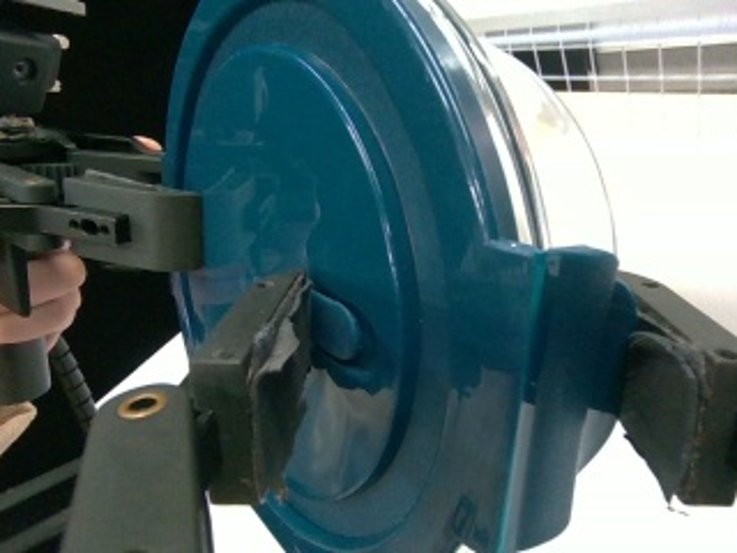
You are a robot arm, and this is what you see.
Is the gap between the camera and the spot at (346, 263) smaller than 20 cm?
Yes.

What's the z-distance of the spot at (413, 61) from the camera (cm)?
~7.5 cm.

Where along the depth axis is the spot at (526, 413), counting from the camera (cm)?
~6.3 cm.

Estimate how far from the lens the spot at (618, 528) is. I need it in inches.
~9.1 in.

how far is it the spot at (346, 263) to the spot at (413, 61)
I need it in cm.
~3.6 cm.

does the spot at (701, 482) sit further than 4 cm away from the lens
Yes.

